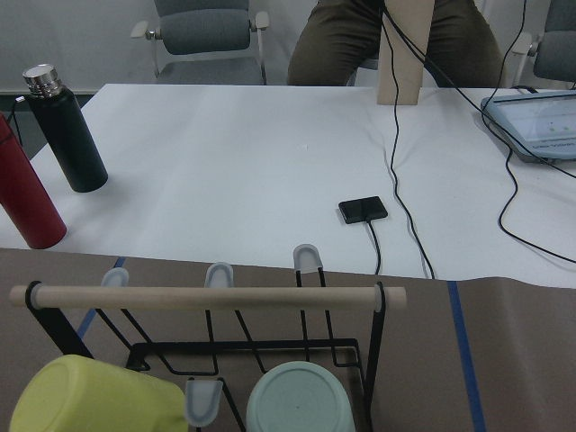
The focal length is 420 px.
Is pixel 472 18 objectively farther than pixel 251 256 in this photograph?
Yes

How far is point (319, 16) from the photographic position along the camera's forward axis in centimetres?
117.1

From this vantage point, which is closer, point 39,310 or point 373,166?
point 39,310

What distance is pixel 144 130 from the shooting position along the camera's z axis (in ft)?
3.15

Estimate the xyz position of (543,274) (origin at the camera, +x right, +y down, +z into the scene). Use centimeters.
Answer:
(37.4, 8.3, 61.1)

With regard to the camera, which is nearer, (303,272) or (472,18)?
(303,272)

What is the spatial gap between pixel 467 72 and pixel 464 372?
912 mm

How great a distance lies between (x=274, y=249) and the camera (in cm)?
67.0

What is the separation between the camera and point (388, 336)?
432 millimetres

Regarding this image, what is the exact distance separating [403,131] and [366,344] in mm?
597

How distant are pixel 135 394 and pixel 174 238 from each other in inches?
18.13

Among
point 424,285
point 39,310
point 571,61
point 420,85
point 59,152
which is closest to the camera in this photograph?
point 39,310

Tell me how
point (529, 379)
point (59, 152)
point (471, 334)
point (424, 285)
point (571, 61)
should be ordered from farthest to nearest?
point (571, 61) > point (59, 152) > point (424, 285) > point (471, 334) > point (529, 379)

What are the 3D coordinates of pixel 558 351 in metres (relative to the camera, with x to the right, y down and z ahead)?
(0.266, 0.132, 0.409)

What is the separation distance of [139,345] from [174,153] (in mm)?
539

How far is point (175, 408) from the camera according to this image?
27.6cm

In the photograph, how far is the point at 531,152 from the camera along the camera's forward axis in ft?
2.56

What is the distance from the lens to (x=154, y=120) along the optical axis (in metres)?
0.99

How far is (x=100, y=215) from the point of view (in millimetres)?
752

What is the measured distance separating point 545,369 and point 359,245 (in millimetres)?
318

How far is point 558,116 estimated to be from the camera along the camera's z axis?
2.827 ft

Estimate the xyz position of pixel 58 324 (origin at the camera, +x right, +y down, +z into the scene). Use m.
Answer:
(-0.161, 0.075, 0.293)

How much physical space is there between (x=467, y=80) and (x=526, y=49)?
0.67 metres
